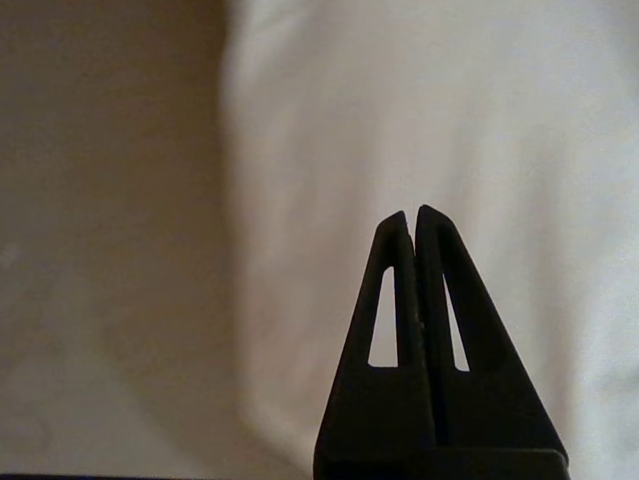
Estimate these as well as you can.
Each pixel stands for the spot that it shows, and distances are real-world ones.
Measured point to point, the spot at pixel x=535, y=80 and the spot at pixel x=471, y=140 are 42 millimetres apart.
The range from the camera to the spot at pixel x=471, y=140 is 198 millimetres.
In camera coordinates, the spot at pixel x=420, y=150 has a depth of 201 millimetres.
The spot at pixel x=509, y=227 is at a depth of 186 millimetres.
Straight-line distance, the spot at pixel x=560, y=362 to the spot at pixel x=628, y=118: 114 millimetres.
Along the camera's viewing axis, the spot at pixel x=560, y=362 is 177 millimetres out.
